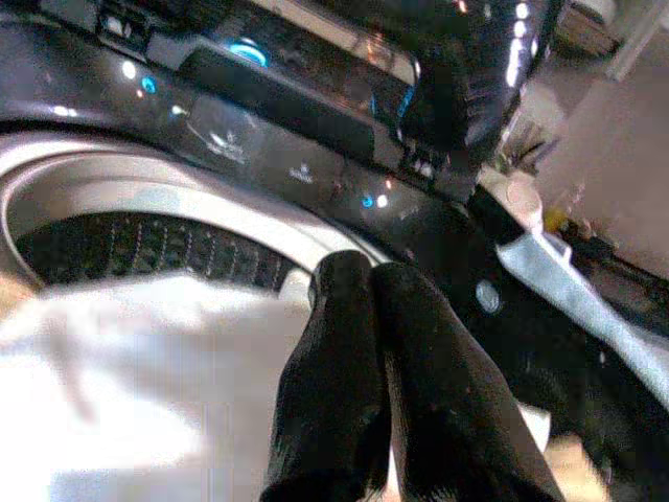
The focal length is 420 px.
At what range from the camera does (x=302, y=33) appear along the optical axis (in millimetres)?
463

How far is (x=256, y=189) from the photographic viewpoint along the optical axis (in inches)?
19.76

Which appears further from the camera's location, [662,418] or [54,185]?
[54,185]

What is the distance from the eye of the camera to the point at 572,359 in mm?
257

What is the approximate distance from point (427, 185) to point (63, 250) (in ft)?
1.288

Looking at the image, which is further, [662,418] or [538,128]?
[538,128]

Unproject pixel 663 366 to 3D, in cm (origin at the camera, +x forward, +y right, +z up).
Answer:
(22.6, 17.8, -6.5)

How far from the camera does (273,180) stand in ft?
1.604

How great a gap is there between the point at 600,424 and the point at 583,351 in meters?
0.048

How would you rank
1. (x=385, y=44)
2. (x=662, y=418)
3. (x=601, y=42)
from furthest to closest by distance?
(x=601, y=42) > (x=385, y=44) > (x=662, y=418)

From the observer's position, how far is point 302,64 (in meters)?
0.442

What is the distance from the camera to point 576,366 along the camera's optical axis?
0.825 feet

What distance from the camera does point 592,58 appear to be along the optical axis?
1.052 meters

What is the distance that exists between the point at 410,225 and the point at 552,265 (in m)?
0.185

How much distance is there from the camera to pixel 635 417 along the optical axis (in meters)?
0.215

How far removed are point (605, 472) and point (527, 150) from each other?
3.821 feet

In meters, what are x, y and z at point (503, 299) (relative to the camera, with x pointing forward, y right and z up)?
(0.328, 0.132, -0.042)
